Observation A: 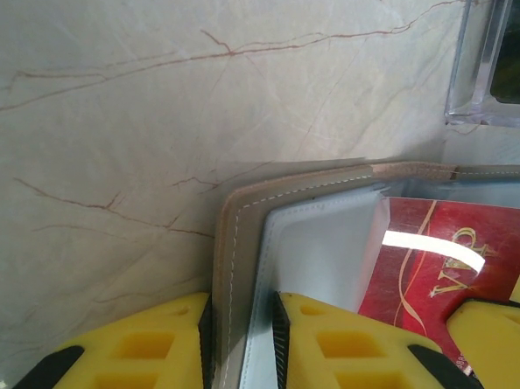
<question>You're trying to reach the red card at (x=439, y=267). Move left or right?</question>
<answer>Right.</answer>
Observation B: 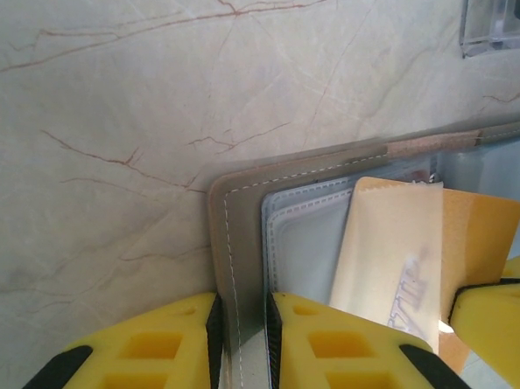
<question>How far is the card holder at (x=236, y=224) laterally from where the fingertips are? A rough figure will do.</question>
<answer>Left 2 mm.</answer>
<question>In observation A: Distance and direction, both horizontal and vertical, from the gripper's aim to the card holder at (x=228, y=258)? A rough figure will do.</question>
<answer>Left 4 mm; up 20 mm.</answer>
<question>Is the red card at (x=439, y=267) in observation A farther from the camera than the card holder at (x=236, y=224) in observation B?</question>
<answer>Yes.</answer>
